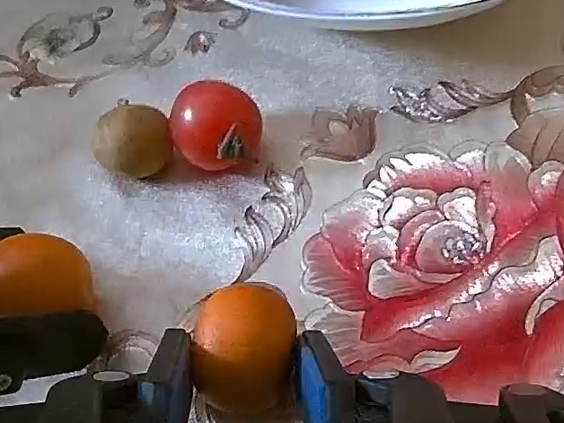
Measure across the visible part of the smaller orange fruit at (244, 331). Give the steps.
Real span ≈ 2.9 cm
Edges: (244, 283), (244, 417)
Apparent span = 417 − 283 = 134 px
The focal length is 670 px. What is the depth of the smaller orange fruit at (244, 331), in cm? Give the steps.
Distance = focal length × real span / apparent span = 670 × 2.9 / 134 = 14.5 cm
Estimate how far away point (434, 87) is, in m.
0.221
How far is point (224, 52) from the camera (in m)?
0.252
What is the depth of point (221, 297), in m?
0.143
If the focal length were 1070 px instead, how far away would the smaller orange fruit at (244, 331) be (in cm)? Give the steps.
Distance = focal length × real span / apparent span = 1070 × 2.9 / 134 = 23.2 cm
